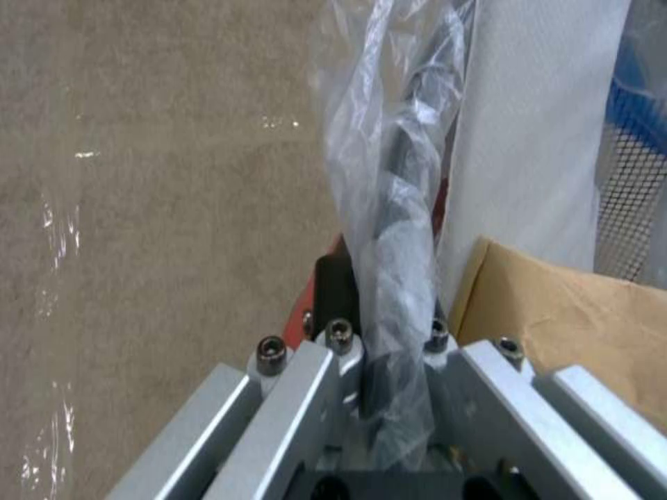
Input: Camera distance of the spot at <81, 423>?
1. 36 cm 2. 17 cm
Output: 1.
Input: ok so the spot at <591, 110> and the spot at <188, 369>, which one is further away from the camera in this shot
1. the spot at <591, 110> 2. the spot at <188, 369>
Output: 2.
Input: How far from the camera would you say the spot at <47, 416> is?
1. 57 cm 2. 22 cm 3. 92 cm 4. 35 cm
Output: 4.
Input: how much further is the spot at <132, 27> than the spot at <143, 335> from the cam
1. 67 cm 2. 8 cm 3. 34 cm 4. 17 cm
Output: 4.
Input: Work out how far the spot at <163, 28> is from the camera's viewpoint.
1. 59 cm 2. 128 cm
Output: 1.
